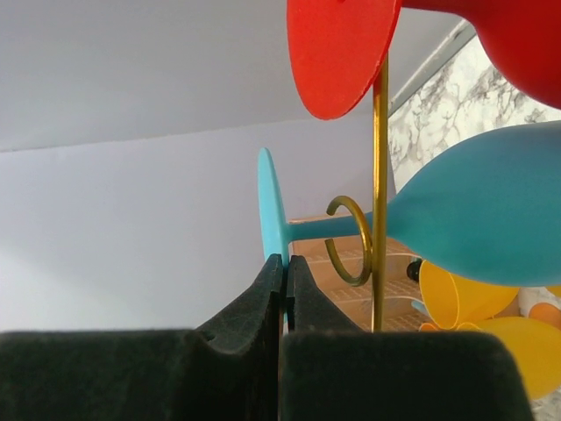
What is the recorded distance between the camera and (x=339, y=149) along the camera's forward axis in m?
0.95

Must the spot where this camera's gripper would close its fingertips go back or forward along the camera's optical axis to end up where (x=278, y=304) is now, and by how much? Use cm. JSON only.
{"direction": "back", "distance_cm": 5.6}

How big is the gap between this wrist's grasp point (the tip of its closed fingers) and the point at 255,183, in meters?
0.78

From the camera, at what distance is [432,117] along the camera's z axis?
69.5cm

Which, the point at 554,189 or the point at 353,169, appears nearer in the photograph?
the point at 554,189

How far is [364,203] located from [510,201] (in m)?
0.80

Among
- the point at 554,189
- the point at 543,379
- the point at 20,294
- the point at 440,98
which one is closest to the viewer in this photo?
the point at 554,189

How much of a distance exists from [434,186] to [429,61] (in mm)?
628

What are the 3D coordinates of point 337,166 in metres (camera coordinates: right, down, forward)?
(0.144, -0.110, 0.942)

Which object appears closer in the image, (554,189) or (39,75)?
(554,189)

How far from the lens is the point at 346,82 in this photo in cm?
10.3

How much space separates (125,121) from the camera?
80.5 centimetres

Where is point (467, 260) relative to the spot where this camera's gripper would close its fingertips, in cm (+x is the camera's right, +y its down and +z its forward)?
(7.4, 0.1, 0.5)

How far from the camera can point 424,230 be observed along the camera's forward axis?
158 millimetres

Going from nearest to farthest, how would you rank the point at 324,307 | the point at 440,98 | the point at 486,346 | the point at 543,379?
the point at 486,346 → the point at 324,307 → the point at 543,379 → the point at 440,98

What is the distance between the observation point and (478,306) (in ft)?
1.28

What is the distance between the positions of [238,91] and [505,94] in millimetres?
465

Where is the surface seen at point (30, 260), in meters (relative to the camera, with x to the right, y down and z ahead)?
(-0.551, 0.109, 0.867)

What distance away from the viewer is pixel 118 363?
33 mm

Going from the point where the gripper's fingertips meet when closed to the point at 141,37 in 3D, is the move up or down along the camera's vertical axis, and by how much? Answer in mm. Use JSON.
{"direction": "up", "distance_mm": 257}

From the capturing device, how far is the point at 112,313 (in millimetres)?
867

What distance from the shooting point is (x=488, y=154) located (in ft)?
0.52

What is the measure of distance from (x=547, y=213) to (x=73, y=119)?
2.711 ft

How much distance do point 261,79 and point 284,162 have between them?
26.7 centimetres

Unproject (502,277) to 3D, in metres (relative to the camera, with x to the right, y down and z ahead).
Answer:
(0.095, 0.029, 0.156)

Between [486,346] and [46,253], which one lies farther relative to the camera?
[46,253]
